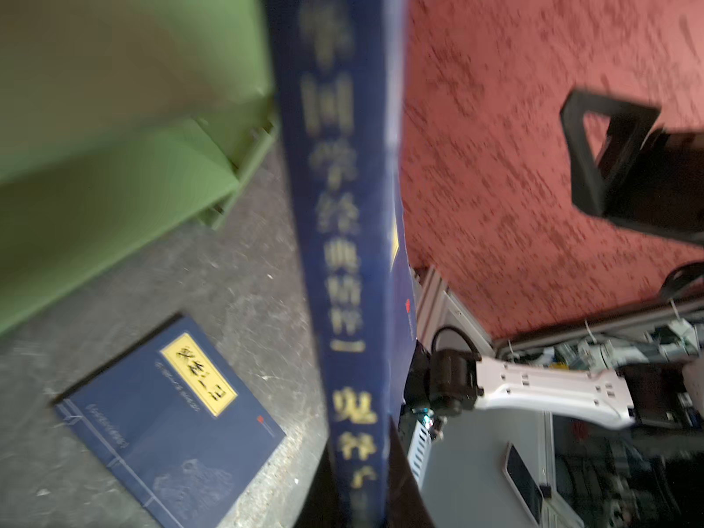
1. What distance is the spot at pixel column 115, row 396 from the camera at? Reply in plain English.
The spot at pixel column 115, row 396 is at a depth of 30.3 centimetres.
2. What distance is the spot at pixel column 432, row 303 from the camera at? Reply in plain English.
The spot at pixel column 432, row 303 is at a depth of 70.2 centimetres.
3. What distance is the spot at pixel column 130, row 293 from the camera at? Reply in plain English.
The spot at pixel column 130, row 293 is at a depth of 35.1 centimetres.
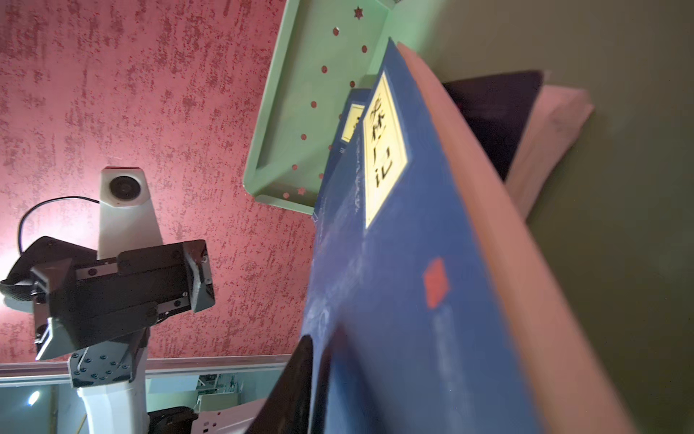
4. What distance is the spot at pixel column 134, row 374 from the camera at? Reply in plain English.
The spot at pixel column 134, row 374 is at a depth of 31.0 centimetres.
5. What distance is the spot at pixel column 544, row 148 from the camera at? Reply in plain English.
The spot at pixel column 544, row 148 is at a depth of 7.9 centimetres.
6. What distance is the spot at pixel column 558, row 143 from the camera at? Reply in plain English.
The spot at pixel column 558, row 143 is at a depth of 8.0 centimetres.
